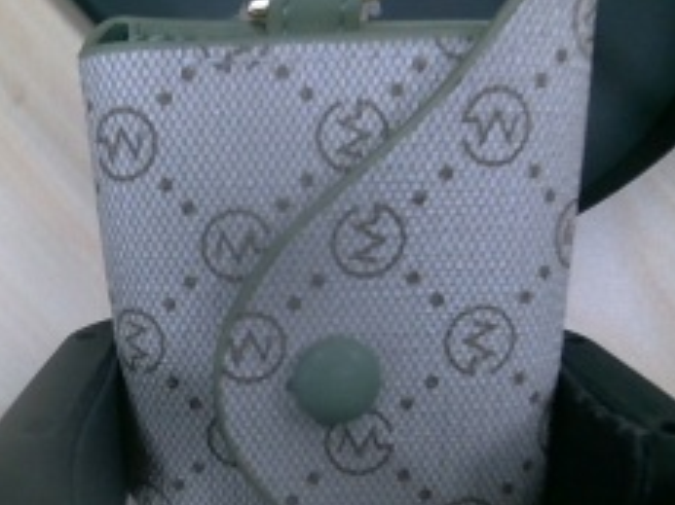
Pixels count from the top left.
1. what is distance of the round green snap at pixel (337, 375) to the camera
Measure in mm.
72 mm
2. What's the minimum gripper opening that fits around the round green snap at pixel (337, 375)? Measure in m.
0.010 m
